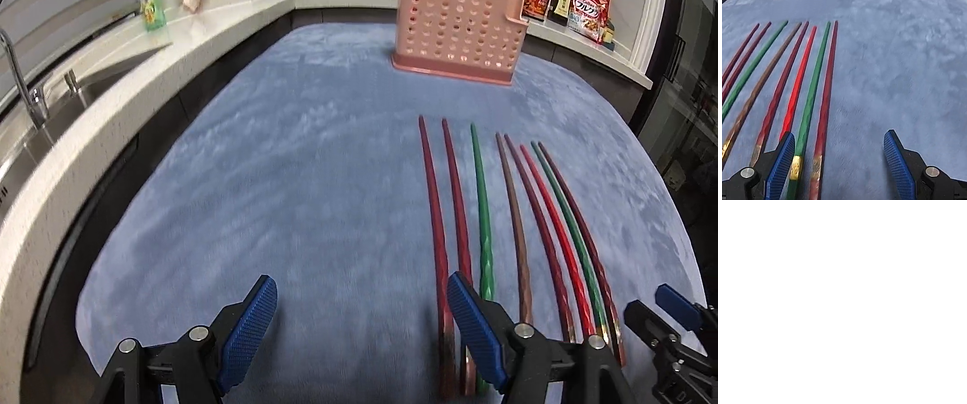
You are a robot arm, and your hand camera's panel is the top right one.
1. How far off is the spot at pixel column 775, row 26 from whoever took this picture in meters? Answer in a sentence.
It's roughly 0.274 m from the lens.
2. From the camera's point of view, which is nearer: the spot at pixel column 883, row 150 or the spot at pixel column 805, row 88? Answer in a sentence.
The spot at pixel column 883, row 150 is closer.
3. How far is the spot at pixel column 904, row 97 away from the spot at pixel column 924, row 159 in meters? Tell me briefly.
About 0.062 m, straight-line.
4. Could you estimate how far the spot at pixel column 953, row 20 is from the camera in meters? Answer in a sentence.
It's roughly 0.252 m from the lens.
5. Compute the depth of the spot at pixel column 856, row 37 in camera coordinates. In meters, please. Answer in a sentence.
I'd estimate 0.236 m.
6. Please tell me the depth of the spot at pixel column 924, row 159 as seen from the camera. In meters, please. Answer in a sentence.
That's 0.136 m.
7. Checking: how far is the spot at pixel column 904, row 97 from my camera right now in meters? Tell me briefly.
Looks like 0.173 m.
8. dist the spot at pixel column 953, row 20 to the spot at pixel column 805, row 88 in meters? Tell me briefly.
Looks like 0.255 m.
